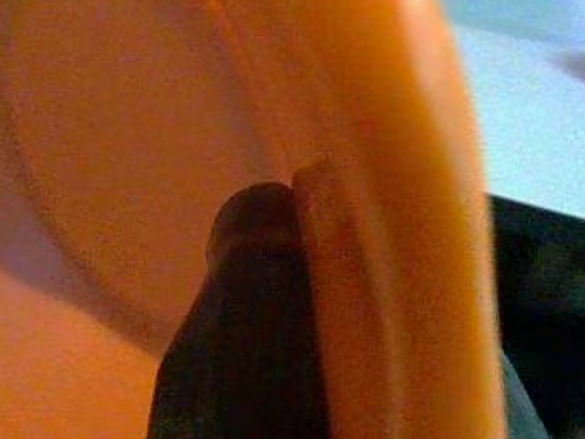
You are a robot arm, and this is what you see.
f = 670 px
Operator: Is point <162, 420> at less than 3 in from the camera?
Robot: yes
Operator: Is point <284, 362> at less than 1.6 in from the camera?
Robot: no
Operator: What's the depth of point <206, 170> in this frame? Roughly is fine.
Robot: approximately 5 in
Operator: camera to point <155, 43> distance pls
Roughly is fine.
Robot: approximately 5 in
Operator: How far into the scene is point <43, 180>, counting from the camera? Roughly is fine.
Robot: approximately 6 in
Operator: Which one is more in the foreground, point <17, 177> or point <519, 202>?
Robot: point <17, 177>
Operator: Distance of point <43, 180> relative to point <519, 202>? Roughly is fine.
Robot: approximately 9 in
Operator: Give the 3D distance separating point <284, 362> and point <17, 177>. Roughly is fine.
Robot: approximately 5 in
